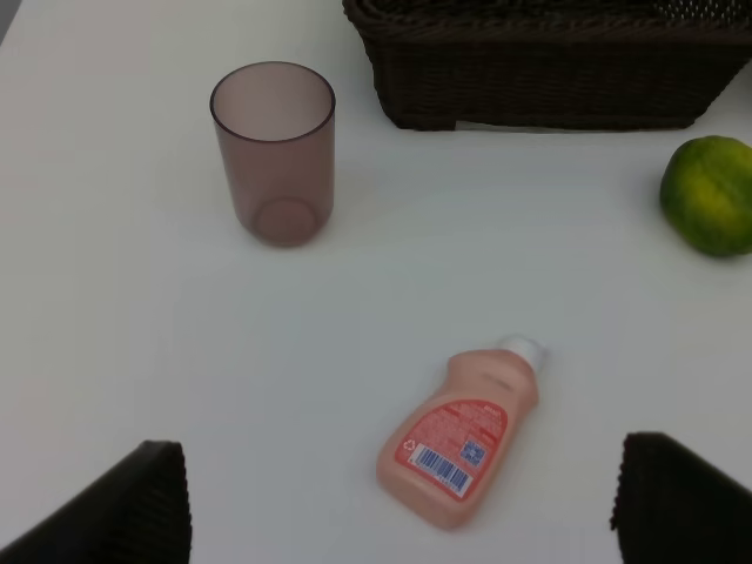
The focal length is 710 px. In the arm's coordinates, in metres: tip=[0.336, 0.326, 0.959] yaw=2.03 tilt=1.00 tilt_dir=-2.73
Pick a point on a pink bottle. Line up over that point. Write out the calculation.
Pink bottle: at (461, 434)
Going straight down, the gripper lands: below the image
Gap right in the image ≈ 0.055 m
Gap up in the image ≈ 0.097 m
Image right, in the arm's axes = (cos(yaw), sin(yaw)) = (cos(2.03), sin(2.03)) = (-0.443, 0.896)
Image up, in the arm's axes = (-sin(yaw), cos(yaw)) = (-0.896, -0.443)
Move = gap right · image right + gap up · image up = 0.055 · (-0.443, 0.896) + 0.097 · (-0.896, -0.443) = (-0.111, 0.006) m
Goal = tip + move = (0.336, 0.326) + (-0.111, 0.006) = (0.225, 0.332) m
Length of the move = √((-0.111)² + 0.006²) = 0.111 m
Already lined up (within 0.02 m)? 0.111 ≥ 0.02, so no
